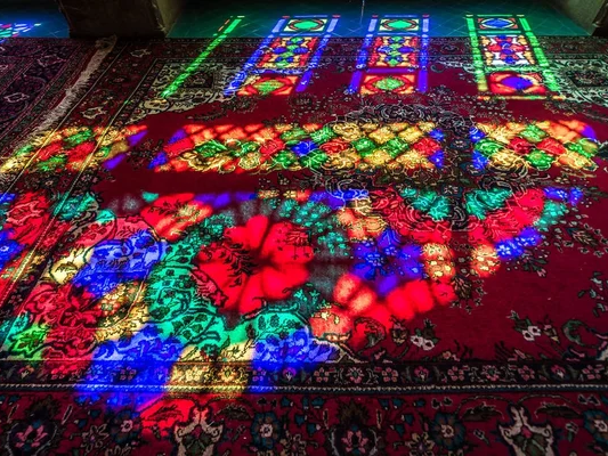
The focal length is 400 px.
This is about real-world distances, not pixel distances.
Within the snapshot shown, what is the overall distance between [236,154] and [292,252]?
0.86 metres

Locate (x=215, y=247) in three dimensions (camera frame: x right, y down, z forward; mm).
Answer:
(-421, 95, 1913)

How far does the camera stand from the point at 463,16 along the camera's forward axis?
380cm

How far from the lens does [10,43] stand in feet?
12.1

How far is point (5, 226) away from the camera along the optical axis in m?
2.04

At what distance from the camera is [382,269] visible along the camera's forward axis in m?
1.78

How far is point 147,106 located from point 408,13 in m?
2.69

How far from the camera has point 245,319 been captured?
1.63 metres

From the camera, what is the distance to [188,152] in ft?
8.05

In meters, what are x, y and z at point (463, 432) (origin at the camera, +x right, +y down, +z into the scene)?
(0.51, 0.66, 1.29)

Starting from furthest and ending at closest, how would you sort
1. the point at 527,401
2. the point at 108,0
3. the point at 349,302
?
the point at 108,0 → the point at 349,302 → the point at 527,401

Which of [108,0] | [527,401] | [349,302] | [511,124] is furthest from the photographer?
[108,0]

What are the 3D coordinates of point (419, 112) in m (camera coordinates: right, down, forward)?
(0.77, -0.77, 2.66)

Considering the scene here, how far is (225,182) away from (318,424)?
1.37 m

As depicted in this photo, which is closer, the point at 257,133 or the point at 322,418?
the point at 322,418

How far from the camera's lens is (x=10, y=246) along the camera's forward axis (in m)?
1.95

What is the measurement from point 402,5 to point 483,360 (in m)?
3.82

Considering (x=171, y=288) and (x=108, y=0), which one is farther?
(x=108, y=0)

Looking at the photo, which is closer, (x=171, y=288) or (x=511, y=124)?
(x=171, y=288)

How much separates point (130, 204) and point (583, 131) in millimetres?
2663

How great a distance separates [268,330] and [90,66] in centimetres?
292

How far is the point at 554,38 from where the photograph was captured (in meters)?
3.31

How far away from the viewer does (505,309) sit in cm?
159
